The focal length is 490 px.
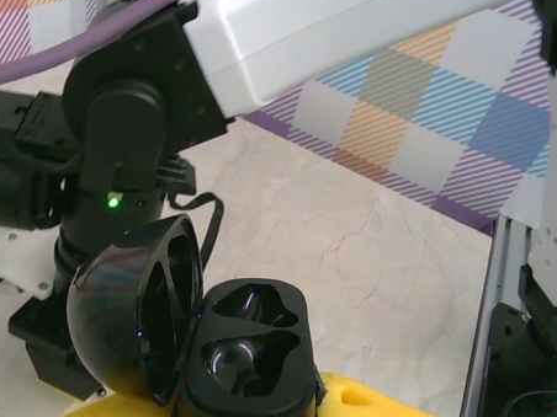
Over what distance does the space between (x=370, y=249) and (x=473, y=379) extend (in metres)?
0.185

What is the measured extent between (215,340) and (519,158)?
72.3cm

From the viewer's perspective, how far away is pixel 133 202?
249 mm

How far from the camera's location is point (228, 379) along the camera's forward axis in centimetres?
7.3

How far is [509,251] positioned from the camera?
2.217ft

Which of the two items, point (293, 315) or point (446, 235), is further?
point (446, 235)

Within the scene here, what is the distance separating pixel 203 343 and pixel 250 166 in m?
0.603

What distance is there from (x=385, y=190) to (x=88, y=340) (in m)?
0.676

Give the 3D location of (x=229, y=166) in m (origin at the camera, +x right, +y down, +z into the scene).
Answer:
(-0.067, -0.057, 0.657)

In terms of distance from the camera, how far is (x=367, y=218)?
0.648 meters

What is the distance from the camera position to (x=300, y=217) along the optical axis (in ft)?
2.002

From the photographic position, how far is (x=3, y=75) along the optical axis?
0.184 m

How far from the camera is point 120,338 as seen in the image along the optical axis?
0.202ft

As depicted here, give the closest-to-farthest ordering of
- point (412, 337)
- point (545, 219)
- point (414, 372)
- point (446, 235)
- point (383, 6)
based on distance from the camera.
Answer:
point (383, 6), point (545, 219), point (414, 372), point (412, 337), point (446, 235)

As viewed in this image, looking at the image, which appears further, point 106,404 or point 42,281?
point 42,281

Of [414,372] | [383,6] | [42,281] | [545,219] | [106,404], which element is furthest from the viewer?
[414,372]

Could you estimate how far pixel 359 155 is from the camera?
80.2 cm

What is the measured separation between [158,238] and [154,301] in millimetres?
11

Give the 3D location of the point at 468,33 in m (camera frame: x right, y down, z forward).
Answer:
(0.250, -0.231, 0.660)

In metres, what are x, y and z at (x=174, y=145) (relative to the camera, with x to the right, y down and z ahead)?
(-0.048, -0.029, 0.222)

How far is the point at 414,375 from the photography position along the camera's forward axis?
46.1cm

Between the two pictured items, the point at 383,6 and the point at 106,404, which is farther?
the point at 383,6

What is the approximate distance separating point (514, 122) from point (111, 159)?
0.626 meters
